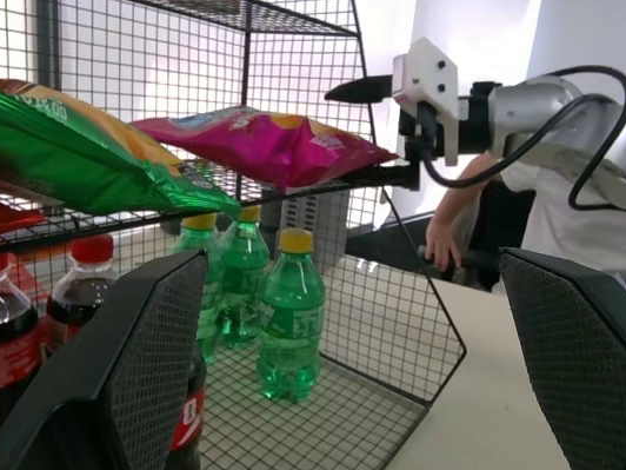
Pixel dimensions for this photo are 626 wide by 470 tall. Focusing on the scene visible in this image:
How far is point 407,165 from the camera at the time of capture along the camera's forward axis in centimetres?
37.8

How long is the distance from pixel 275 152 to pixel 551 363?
0.28 m

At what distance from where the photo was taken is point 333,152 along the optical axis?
348 mm

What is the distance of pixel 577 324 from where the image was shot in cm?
7.5

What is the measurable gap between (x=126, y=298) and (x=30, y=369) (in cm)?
30.6

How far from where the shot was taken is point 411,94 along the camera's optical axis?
312mm

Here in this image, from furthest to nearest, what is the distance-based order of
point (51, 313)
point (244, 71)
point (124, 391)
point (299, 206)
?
point (299, 206)
point (244, 71)
point (51, 313)
point (124, 391)

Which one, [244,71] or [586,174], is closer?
[586,174]

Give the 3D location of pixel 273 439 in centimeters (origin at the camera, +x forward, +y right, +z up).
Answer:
(37.5, -3.2, -16.5)

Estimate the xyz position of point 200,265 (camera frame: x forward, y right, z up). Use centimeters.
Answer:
(9.9, -2.4, -0.7)

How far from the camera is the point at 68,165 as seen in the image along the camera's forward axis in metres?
0.17

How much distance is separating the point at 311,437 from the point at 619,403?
351mm

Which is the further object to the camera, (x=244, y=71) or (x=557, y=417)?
(x=244, y=71)

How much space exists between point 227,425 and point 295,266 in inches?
5.62

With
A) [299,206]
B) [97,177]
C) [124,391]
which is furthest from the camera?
[299,206]

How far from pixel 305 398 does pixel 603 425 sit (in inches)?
15.11

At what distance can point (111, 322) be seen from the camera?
0.223ft

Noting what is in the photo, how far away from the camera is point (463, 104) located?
35.1 centimetres

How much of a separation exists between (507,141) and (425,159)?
0.07m

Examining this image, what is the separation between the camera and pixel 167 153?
226 millimetres

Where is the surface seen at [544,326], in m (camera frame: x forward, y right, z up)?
(0.085, 0.042, -0.017)

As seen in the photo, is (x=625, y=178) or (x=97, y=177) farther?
(x=625, y=178)

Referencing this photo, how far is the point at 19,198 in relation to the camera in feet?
0.60
